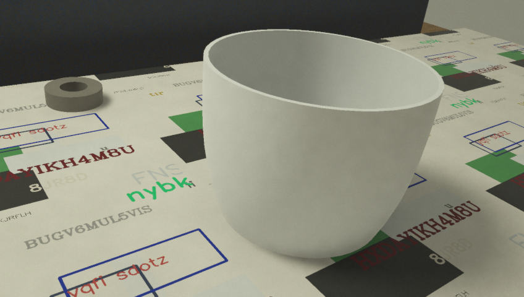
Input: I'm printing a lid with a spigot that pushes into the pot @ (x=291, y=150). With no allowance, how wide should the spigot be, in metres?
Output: 0.179
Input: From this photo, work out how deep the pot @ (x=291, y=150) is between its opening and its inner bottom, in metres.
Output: 0.134
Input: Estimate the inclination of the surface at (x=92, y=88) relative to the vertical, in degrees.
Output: 90
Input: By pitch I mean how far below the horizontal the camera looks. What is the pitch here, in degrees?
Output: 28
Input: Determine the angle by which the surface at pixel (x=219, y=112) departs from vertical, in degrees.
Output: 1
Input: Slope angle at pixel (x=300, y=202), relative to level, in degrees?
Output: 84
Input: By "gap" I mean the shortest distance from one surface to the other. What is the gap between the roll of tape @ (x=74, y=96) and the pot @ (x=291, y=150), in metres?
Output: 0.204
